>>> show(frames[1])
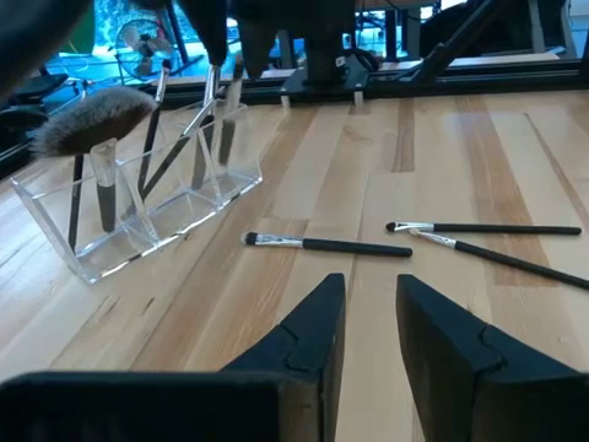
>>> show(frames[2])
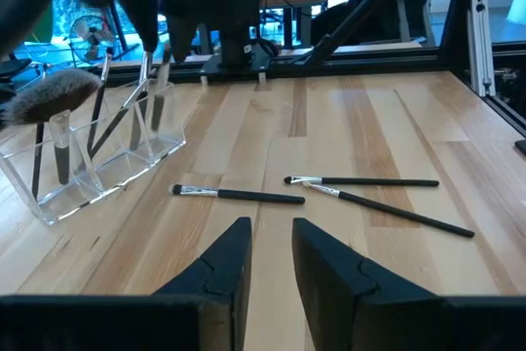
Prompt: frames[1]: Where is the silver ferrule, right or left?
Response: left

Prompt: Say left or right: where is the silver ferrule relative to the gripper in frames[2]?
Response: left

